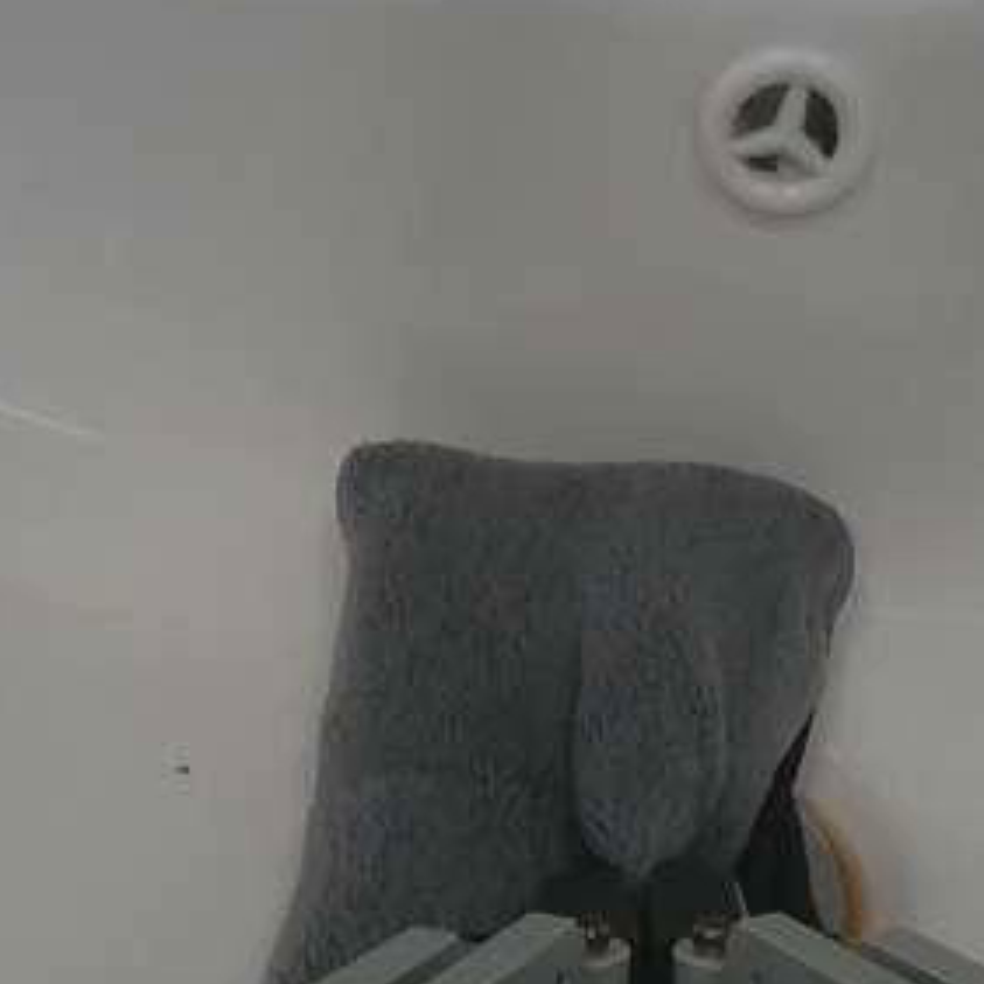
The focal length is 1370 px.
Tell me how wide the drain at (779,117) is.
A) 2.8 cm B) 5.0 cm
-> A) 2.8 cm
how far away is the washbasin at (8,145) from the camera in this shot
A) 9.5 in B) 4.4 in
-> A) 9.5 in
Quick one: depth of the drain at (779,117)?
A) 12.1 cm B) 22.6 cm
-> B) 22.6 cm
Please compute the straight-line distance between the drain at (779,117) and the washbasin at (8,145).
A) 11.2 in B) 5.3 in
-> B) 5.3 in
